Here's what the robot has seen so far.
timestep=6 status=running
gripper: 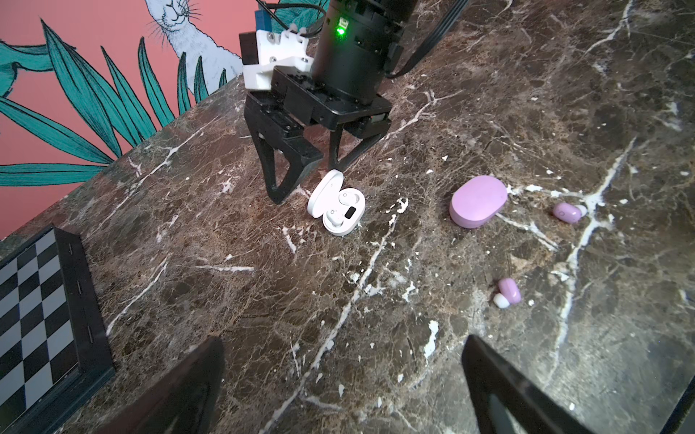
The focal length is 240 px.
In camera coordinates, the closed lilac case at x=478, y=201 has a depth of 0.253 m.
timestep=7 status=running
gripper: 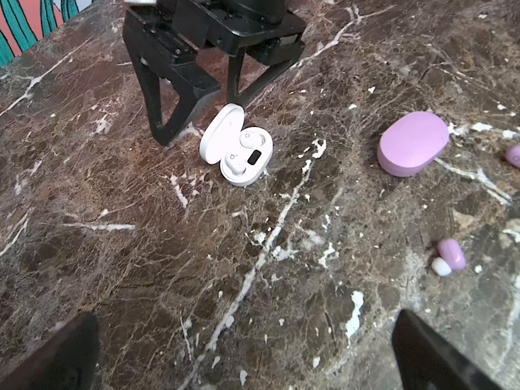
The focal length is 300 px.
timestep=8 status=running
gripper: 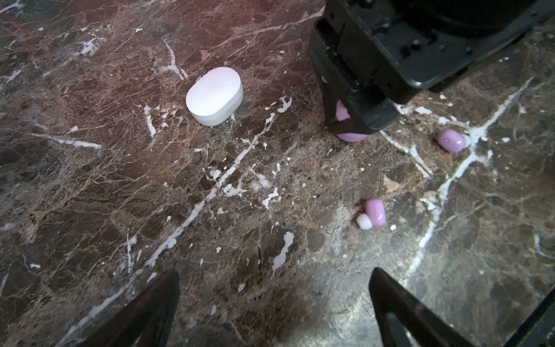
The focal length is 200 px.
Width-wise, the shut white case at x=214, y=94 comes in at 0.059 m.
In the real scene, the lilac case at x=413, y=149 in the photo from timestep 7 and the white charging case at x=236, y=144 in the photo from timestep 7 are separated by 0.153 m, point to point.
